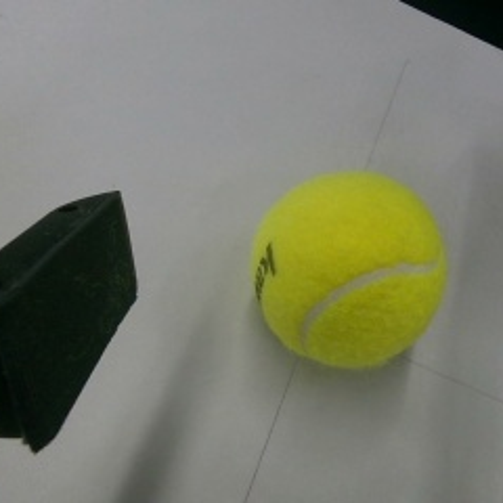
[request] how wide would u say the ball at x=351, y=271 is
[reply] It's about 6.1 centimeters across.
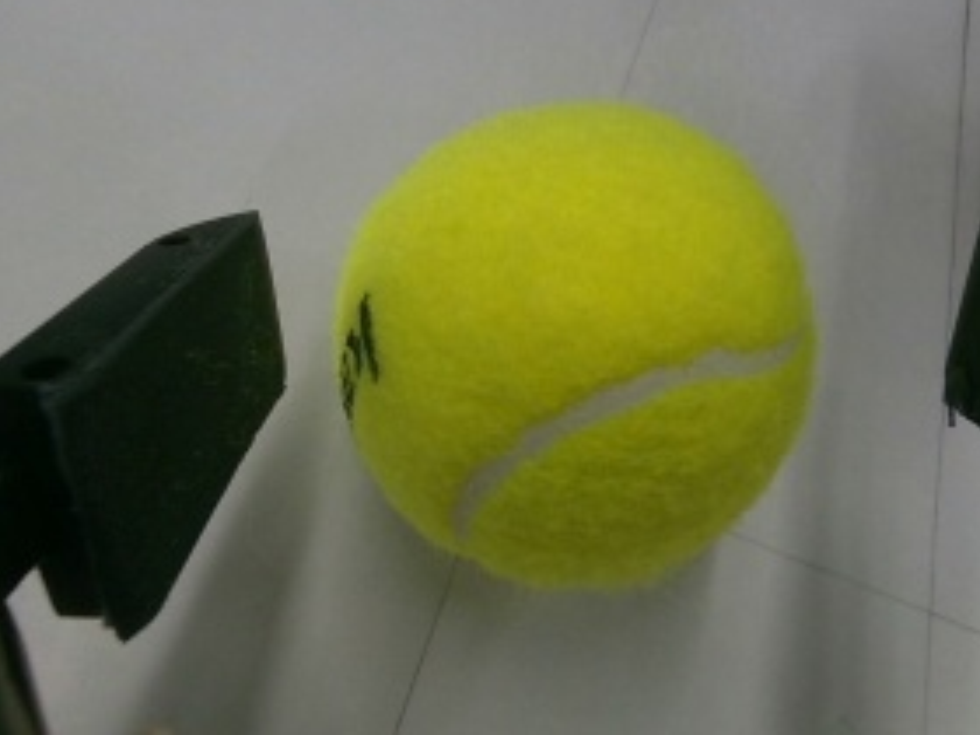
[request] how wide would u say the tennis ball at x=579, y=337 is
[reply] It's about 5.8 centimeters across.
